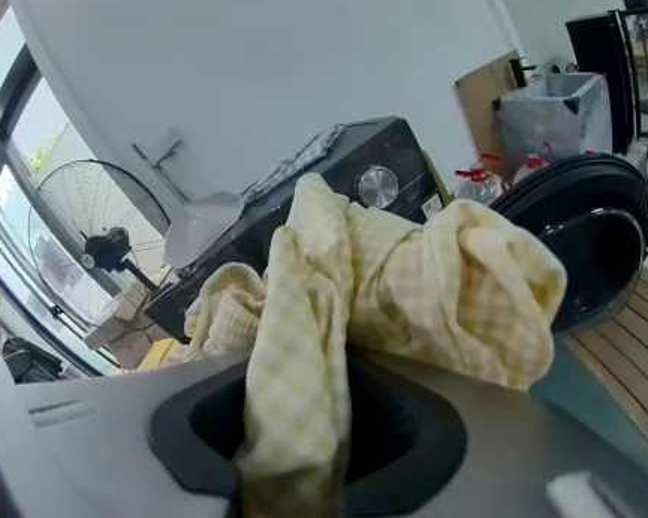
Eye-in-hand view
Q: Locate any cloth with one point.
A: (x=406, y=279)
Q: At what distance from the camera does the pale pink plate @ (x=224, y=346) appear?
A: I don't see a pale pink plate.
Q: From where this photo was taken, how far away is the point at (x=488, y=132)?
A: The estimated depth of the point at (x=488, y=132) from the camera is 104.0 cm.
